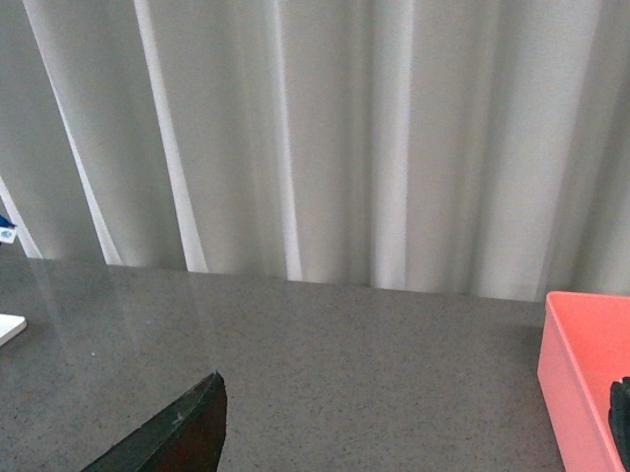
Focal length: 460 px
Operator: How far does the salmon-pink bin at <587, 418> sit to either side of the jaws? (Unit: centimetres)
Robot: For the salmon-pink bin at <587, 418>: 16.3 cm right.
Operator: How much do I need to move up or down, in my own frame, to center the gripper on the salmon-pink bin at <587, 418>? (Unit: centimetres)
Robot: I'd say 20.4 cm down.
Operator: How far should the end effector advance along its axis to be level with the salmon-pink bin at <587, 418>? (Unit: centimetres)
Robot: 18.7 cm or so.
